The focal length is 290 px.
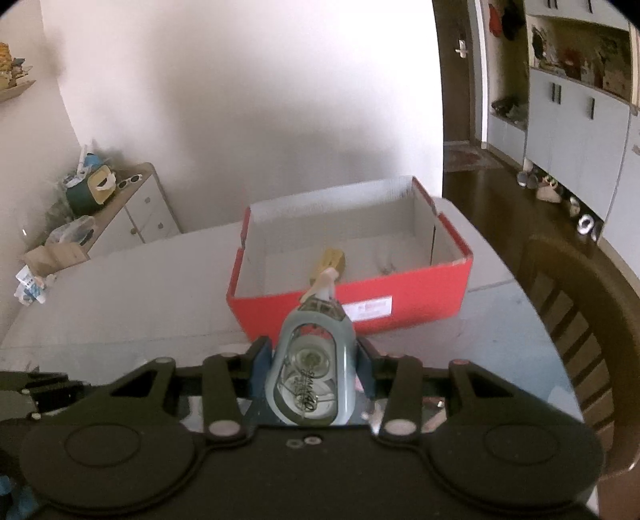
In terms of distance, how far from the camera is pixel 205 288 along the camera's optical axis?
0.514 meters

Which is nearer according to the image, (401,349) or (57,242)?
(401,349)

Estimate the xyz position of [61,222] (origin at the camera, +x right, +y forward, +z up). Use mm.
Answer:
(-950, 816, 190)

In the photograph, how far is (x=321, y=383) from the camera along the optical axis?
10.7 centimetres

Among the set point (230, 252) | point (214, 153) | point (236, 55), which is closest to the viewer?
point (230, 252)

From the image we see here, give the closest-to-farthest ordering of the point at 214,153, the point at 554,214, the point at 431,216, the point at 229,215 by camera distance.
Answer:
1. the point at 431,216
2. the point at 214,153
3. the point at 229,215
4. the point at 554,214

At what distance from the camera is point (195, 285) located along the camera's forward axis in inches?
20.75

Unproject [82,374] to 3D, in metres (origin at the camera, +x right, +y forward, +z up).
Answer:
(-0.420, 0.401, -0.187)

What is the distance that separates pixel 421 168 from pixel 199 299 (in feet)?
3.821

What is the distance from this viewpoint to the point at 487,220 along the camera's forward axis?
1725 mm

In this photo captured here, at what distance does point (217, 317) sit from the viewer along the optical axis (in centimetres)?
45.5

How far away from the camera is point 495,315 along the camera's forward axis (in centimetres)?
35.7

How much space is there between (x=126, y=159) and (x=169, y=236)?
435 millimetres

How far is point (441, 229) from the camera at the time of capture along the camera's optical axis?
1.214 ft

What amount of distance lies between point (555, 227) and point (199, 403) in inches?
87.87

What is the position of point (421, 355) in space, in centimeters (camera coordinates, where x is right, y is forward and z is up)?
(13.5, 34.3, -10.2)

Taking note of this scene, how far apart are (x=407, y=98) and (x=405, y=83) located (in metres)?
0.070

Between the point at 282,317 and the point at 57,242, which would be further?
the point at 57,242

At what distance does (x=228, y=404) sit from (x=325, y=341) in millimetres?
53

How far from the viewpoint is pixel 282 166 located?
4.041 feet

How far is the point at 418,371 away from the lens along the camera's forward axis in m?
0.085

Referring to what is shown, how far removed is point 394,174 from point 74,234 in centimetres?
130.2

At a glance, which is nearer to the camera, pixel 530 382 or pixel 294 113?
pixel 530 382
